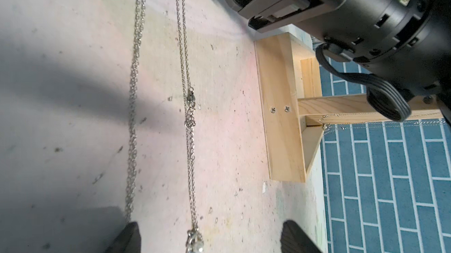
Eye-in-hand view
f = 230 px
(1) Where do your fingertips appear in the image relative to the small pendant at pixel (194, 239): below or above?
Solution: Above.
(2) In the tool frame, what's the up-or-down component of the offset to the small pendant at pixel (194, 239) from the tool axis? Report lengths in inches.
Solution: Down by 1.7 inches.
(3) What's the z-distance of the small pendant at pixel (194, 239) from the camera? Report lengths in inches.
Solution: 5.3 inches.
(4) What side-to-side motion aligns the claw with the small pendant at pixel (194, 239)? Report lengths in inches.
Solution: Left by 0.4 inches.
